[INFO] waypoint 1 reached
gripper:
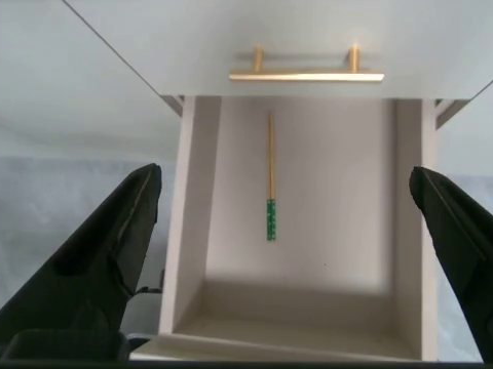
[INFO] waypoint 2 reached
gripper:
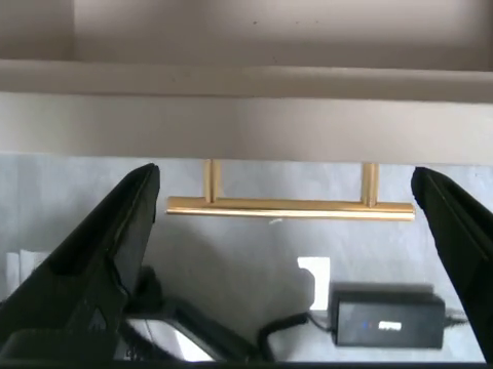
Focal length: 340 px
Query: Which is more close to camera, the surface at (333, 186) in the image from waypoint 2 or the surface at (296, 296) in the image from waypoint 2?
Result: The surface at (333, 186) in the image from waypoint 2.
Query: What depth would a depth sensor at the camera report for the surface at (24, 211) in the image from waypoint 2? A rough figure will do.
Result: 0.63 m.
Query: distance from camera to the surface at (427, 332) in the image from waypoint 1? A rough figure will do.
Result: 0.37 m.
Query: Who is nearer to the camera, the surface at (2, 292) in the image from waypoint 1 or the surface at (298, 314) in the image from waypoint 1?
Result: The surface at (298, 314) in the image from waypoint 1.
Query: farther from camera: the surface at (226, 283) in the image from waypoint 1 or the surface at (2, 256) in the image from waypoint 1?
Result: The surface at (2, 256) in the image from waypoint 1.
